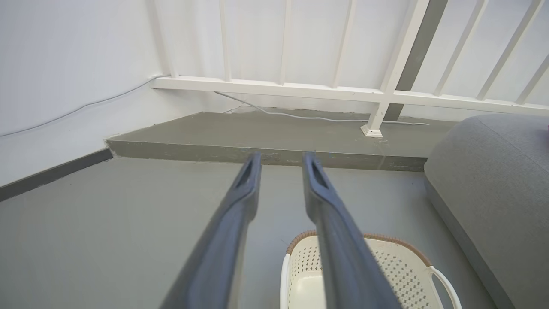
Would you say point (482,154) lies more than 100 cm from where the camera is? Nope.
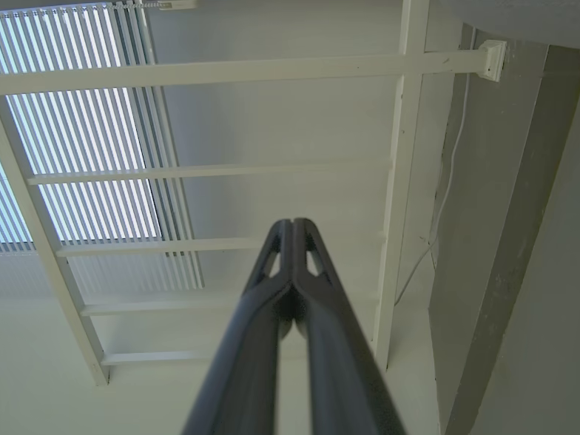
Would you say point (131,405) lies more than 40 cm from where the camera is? Yep.
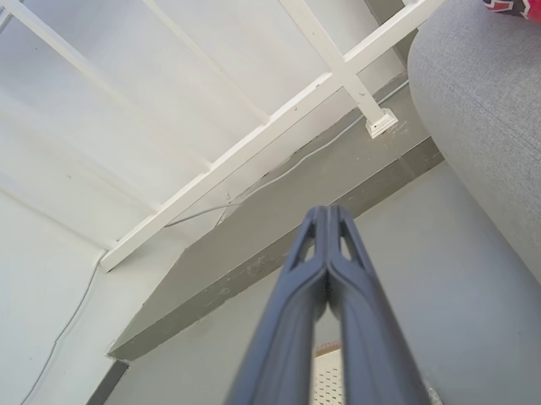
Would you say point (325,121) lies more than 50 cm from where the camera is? Yep.
